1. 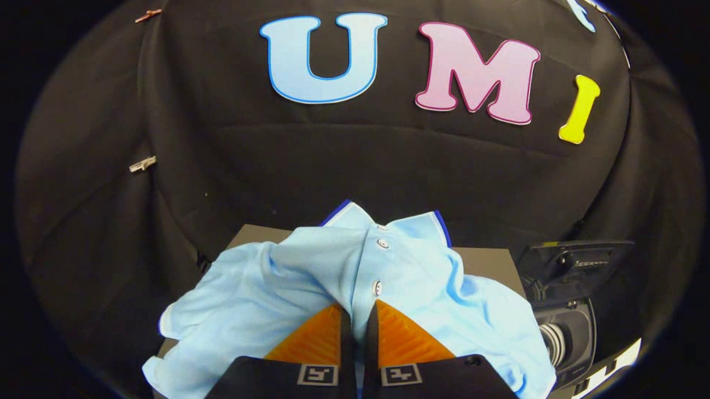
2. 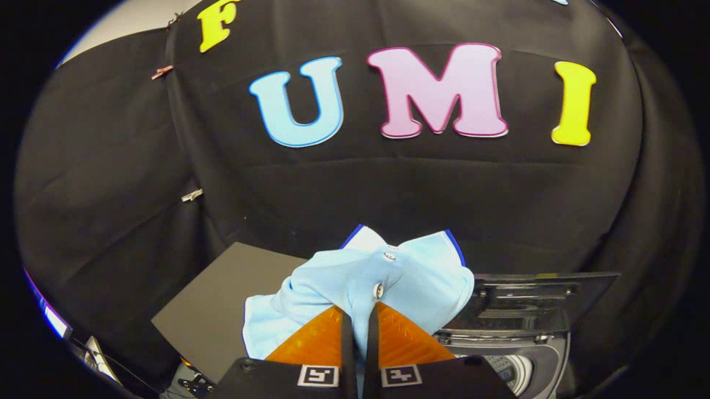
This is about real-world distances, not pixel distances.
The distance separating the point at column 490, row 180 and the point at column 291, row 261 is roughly 59.8 centimetres.
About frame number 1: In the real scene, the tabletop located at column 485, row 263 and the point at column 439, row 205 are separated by 51.9 centimetres, point to point.
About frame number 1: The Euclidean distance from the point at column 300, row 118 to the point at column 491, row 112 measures 55.0 centimetres.
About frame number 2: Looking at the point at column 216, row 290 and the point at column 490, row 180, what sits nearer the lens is the point at column 216, row 290.
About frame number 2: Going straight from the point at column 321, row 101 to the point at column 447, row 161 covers 42.9 centimetres.
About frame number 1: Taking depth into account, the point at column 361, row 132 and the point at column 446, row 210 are 41.6 centimetres apart.
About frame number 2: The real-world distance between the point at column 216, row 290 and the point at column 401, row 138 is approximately 64.2 centimetres.
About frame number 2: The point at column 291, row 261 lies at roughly 44.3 centimetres from the camera.
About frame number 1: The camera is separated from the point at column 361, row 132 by 64.0 centimetres.
